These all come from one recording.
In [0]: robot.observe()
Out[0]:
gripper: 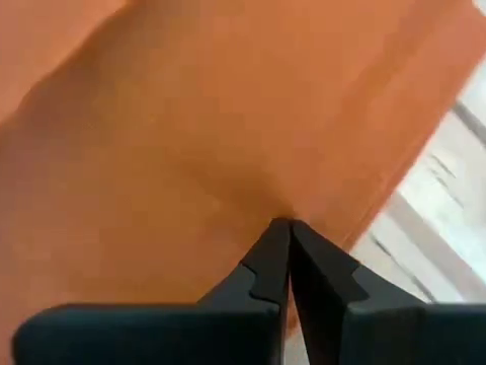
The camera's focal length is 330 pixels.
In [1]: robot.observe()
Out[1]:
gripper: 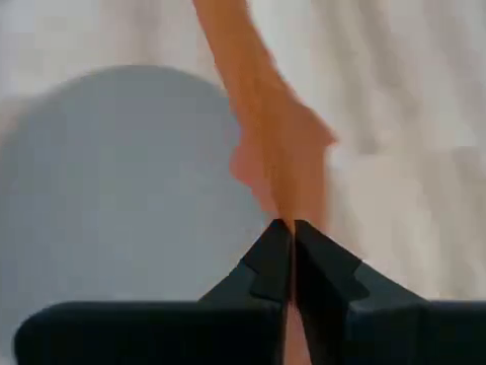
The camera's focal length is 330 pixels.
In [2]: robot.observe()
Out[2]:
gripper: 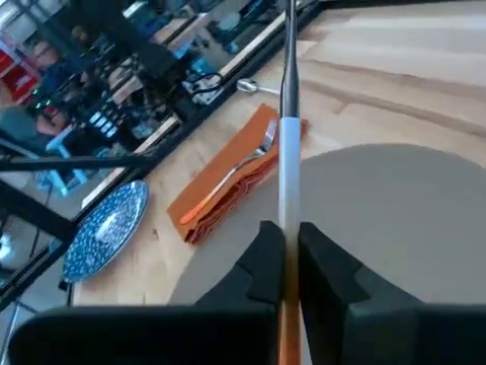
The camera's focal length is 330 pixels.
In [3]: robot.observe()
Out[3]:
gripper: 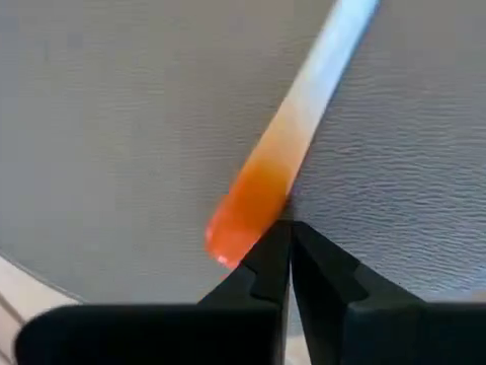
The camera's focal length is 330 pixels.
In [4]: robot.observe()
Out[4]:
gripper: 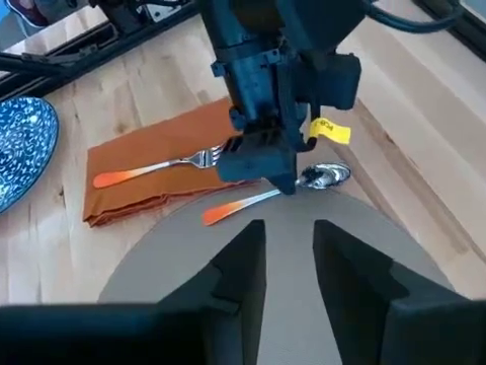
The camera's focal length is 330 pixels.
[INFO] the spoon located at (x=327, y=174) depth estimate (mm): 352
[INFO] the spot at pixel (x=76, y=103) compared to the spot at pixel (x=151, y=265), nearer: spot at pixel (x=151, y=265)
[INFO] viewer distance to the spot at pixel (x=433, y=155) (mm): 329
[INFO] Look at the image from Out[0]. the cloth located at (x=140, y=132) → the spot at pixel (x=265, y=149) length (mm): 43
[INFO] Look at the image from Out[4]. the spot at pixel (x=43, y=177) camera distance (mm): 481
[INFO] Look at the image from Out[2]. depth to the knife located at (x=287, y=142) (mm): 101
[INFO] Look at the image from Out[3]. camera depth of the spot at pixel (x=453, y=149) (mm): 87
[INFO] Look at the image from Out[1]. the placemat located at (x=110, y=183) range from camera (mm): 395
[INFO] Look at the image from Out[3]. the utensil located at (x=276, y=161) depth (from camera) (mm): 103
